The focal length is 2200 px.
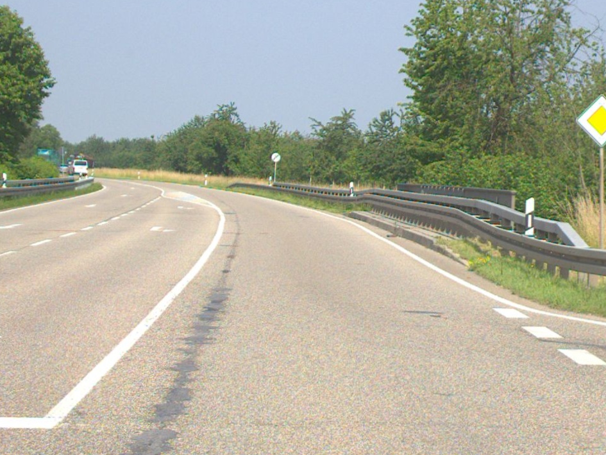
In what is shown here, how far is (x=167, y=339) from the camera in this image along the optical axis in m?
17.4

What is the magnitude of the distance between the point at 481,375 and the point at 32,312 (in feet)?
20.0

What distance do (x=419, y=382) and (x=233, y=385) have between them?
4.34 feet

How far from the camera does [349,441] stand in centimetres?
1154

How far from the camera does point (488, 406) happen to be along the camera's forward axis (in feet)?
43.8

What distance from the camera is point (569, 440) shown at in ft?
38.6

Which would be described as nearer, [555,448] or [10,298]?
[555,448]

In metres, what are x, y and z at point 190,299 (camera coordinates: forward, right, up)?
(22.31, -1.14, -0.73)

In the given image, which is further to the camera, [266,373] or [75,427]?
[266,373]

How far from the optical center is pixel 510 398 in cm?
1374

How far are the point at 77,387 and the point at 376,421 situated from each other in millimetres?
2360

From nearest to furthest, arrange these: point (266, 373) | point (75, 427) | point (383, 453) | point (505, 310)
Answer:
point (383, 453), point (75, 427), point (266, 373), point (505, 310)

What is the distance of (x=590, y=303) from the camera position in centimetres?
2286

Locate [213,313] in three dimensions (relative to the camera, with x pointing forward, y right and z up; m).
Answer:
(20.64, -0.83, -0.80)

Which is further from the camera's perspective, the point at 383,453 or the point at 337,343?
the point at 337,343

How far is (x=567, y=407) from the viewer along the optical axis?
43.7 ft

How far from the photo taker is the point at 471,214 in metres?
46.9

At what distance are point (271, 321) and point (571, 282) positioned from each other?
7217 mm

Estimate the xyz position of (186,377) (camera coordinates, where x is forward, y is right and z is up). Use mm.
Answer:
(14626, -777, -990)

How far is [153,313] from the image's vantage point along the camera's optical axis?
803 inches

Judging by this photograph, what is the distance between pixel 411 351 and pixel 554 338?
2050mm

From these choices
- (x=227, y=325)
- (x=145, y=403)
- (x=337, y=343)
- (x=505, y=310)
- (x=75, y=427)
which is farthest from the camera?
(x=505, y=310)

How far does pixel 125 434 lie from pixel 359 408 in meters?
1.83
